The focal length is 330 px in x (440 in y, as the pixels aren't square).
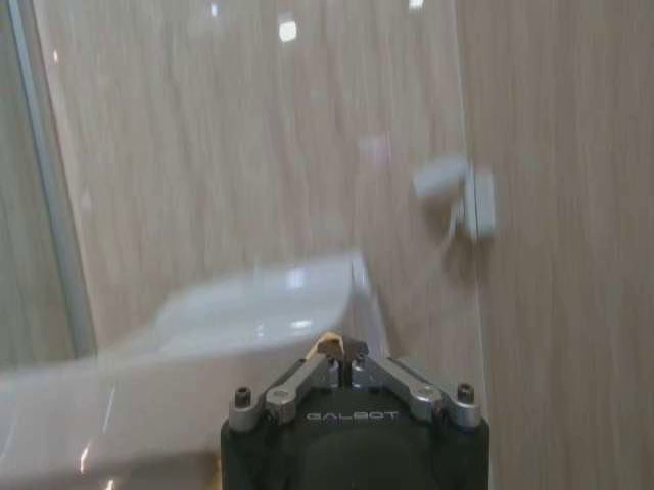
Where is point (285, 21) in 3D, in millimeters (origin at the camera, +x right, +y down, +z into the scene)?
(-98, -383, 739)

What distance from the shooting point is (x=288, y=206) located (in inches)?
30.43

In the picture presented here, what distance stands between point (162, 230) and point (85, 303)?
255 millimetres

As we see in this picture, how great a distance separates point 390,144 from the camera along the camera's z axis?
0.736 metres

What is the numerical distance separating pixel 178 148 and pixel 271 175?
230 mm

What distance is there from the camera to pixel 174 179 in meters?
0.791

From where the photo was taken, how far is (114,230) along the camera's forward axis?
81.2 centimetres

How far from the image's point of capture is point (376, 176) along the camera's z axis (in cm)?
74.7

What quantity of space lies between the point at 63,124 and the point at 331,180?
2.177 ft

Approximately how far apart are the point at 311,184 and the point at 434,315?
1.200ft

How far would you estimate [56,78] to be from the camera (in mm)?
794

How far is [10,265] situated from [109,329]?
23.1cm

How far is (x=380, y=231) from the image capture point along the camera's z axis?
75.8cm

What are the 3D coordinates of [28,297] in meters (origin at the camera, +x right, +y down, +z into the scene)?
(-0.715, 0.088, 0.777)

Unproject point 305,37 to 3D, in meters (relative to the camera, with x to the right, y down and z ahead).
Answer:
(-0.054, -0.356, 0.738)

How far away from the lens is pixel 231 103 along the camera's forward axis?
765mm

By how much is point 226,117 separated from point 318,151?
224 mm

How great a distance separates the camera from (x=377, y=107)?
28.86 inches
